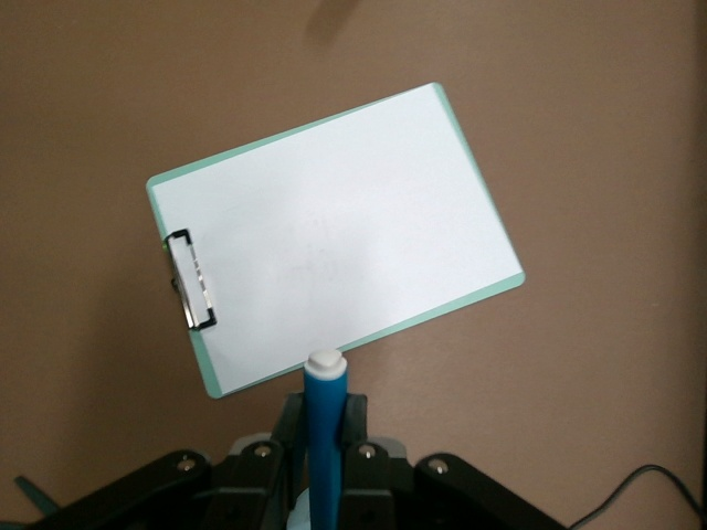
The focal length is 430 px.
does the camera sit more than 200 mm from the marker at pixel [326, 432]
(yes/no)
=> no
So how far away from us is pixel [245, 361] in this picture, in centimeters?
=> 38.4 cm
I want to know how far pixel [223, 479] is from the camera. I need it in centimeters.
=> 10.9 cm
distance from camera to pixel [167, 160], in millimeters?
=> 421 mm
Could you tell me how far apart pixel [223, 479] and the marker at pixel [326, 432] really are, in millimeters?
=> 49 mm
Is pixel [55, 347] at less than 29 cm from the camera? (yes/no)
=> no
